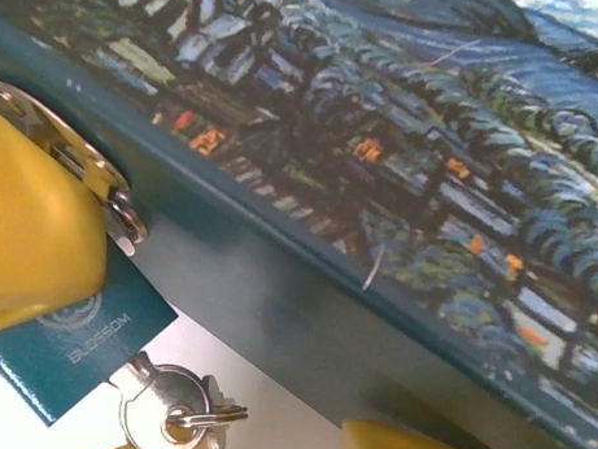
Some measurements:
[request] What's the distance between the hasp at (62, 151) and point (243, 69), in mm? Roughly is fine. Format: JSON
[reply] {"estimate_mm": 28}
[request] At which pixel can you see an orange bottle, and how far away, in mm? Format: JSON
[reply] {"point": null, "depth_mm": null}
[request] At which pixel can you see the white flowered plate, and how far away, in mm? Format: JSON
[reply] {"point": null, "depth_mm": null}
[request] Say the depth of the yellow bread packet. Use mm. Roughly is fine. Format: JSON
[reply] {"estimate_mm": null}
